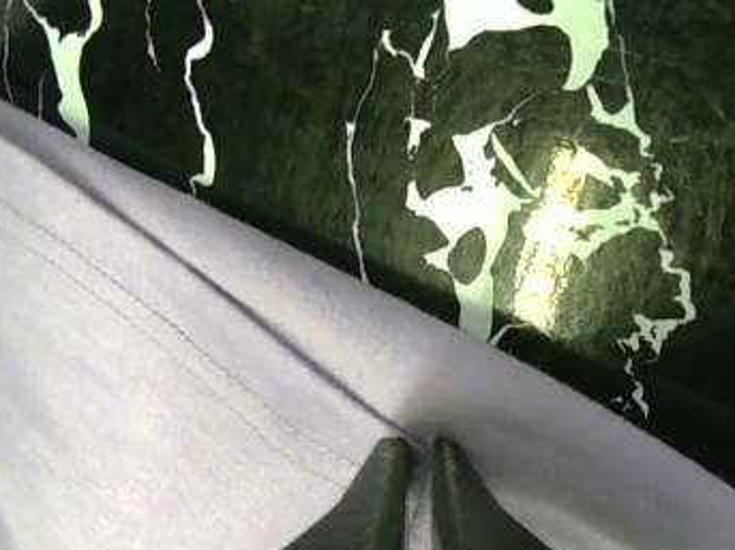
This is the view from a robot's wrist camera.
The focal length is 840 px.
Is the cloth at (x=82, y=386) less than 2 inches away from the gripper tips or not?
no
